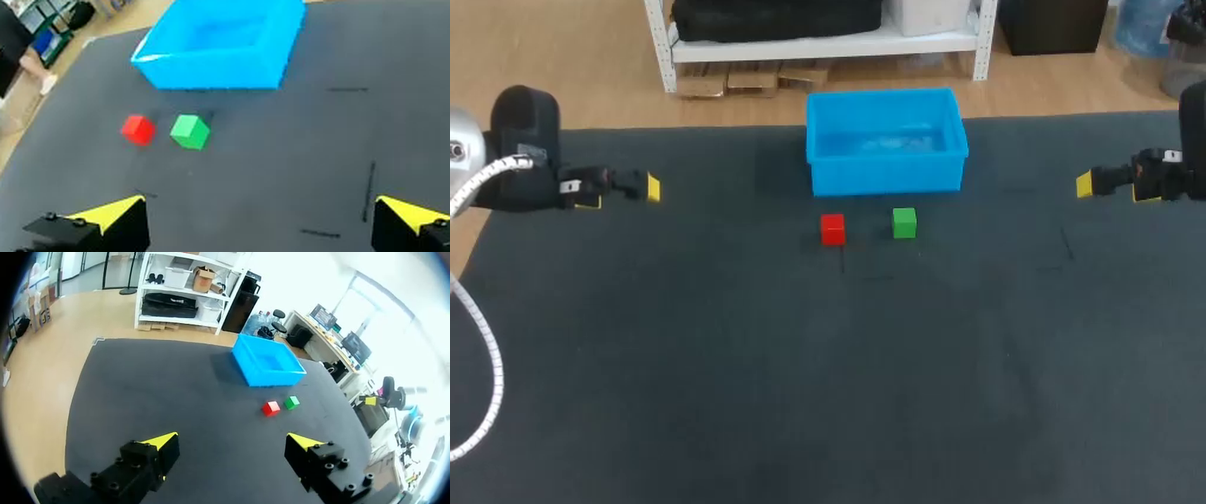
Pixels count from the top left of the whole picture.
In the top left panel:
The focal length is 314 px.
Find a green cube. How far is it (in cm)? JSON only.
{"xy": [189, 133], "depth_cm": 35.5}
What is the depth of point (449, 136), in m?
0.262
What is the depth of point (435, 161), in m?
0.253
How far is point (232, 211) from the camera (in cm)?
30.0
